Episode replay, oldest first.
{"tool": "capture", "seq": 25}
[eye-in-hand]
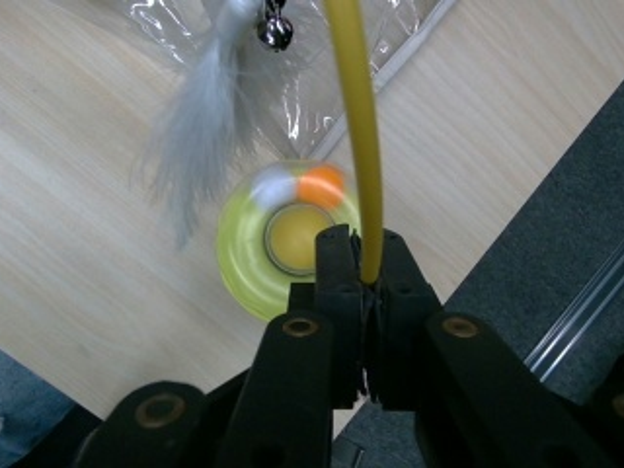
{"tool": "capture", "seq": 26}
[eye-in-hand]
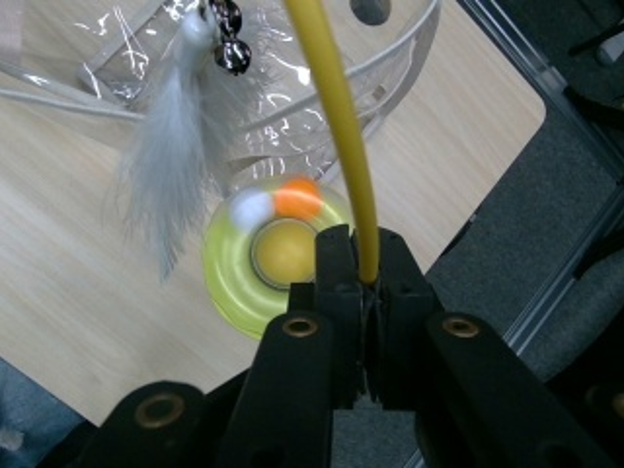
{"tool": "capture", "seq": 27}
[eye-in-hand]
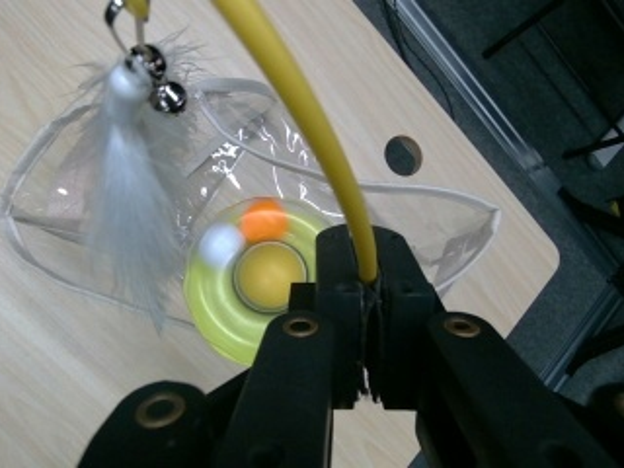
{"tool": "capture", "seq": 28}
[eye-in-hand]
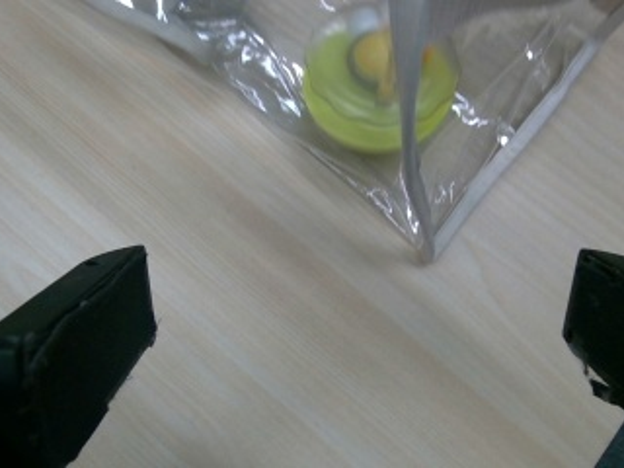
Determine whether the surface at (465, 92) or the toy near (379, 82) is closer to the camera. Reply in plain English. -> It's the toy near (379, 82).
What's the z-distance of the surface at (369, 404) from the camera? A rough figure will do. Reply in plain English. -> Depth: 25 cm.
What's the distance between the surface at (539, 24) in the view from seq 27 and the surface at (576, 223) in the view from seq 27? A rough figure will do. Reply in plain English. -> Close to 67 cm.
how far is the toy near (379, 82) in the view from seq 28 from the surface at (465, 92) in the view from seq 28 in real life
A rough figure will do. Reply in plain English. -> Roughly 9 cm.
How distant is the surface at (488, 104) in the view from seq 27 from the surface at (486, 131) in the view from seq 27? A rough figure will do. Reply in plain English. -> It comes to 9 cm.
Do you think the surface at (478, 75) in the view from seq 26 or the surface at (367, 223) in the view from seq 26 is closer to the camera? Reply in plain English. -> The surface at (367, 223) in the view from seq 26 is in front.
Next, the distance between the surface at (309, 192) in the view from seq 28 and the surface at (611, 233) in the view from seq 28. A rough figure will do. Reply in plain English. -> Just about 20 cm.
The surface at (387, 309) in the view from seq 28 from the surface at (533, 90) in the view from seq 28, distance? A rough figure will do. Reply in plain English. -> 18 cm or so.
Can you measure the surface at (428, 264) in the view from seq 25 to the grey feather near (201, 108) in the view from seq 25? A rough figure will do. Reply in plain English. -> Estimated: 21 cm.
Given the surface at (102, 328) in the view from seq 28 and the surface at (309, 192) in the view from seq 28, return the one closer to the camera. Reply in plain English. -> the surface at (102, 328) in the view from seq 28
